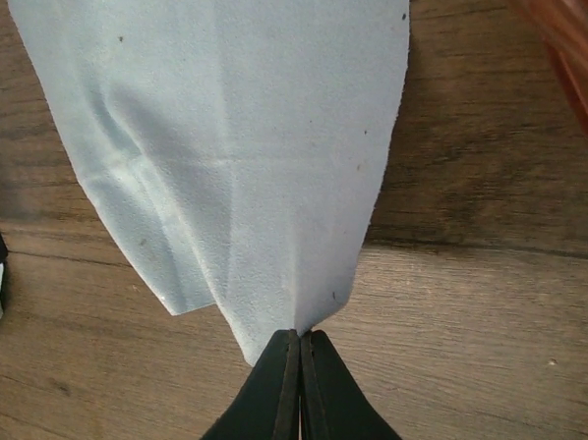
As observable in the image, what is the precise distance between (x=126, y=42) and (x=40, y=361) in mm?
200

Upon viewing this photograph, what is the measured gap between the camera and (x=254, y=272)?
0.138 m

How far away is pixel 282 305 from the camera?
13.7 centimetres

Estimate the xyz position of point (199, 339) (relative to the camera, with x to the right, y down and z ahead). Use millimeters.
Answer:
(-41, 52, 166)

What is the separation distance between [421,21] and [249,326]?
0.114 m

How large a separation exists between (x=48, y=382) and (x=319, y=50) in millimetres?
250

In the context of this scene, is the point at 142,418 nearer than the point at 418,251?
No

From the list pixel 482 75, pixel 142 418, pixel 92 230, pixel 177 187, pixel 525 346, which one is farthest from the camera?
pixel 142 418

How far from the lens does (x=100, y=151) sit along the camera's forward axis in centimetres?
14.4

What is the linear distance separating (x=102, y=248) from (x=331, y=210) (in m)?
0.108

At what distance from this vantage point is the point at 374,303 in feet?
0.415

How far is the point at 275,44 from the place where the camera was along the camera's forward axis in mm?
106

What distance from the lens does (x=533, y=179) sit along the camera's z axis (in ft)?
0.314

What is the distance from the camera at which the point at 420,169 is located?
0.345 ft

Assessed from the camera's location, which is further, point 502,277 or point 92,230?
point 92,230

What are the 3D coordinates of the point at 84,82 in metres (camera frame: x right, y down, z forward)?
(-0.076, -0.050, 0.136)

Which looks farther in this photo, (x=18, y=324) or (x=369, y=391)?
(x=18, y=324)

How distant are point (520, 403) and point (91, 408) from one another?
22.3 centimetres

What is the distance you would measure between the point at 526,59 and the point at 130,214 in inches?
5.42

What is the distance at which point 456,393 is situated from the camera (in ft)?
0.418

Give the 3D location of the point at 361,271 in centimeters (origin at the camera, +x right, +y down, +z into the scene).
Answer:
(2.2, 1.7, 12.4)

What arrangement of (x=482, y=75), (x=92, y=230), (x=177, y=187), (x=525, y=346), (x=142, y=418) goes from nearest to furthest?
(x=482, y=75) < (x=525, y=346) < (x=177, y=187) < (x=92, y=230) < (x=142, y=418)

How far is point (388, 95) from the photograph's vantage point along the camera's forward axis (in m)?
0.101
